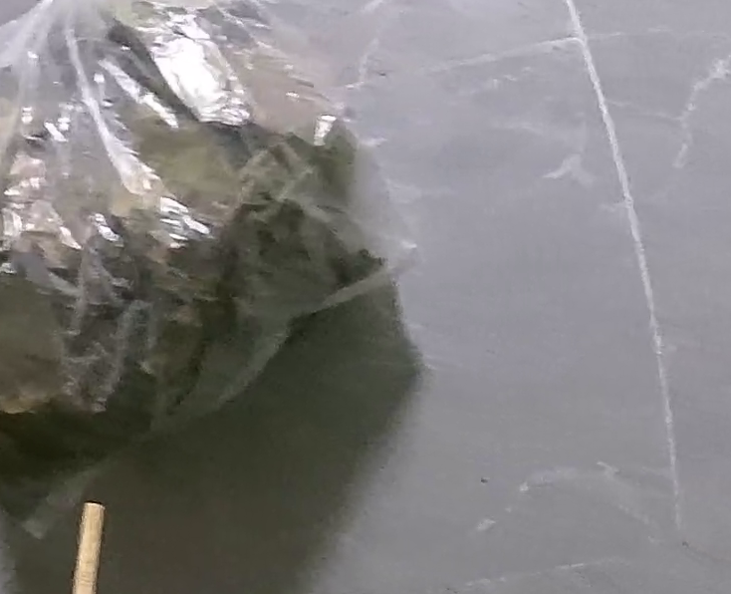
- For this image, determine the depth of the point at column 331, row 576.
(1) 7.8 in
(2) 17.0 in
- (2)
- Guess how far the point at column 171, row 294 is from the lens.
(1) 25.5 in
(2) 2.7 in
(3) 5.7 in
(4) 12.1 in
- (4)
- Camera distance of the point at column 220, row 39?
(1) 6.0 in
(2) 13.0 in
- (2)
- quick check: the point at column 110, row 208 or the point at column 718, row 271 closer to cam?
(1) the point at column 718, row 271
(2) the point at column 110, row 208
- (2)
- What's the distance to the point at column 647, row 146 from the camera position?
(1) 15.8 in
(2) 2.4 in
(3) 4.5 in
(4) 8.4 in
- (1)
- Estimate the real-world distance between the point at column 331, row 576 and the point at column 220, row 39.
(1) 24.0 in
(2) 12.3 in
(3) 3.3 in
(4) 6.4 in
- (2)
